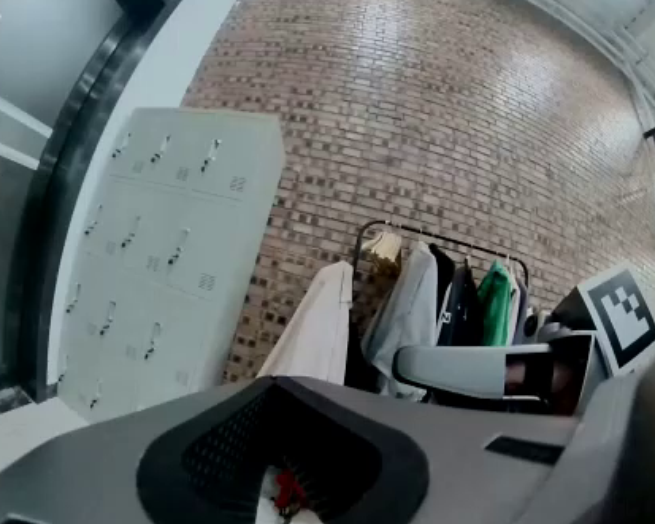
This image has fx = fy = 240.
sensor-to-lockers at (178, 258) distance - 0.91 meters
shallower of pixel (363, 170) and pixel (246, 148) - pixel (246, 148)
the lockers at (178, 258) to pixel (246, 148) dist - 0.59 meters
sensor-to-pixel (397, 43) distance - 1.60 meters
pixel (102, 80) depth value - 0.76 meters
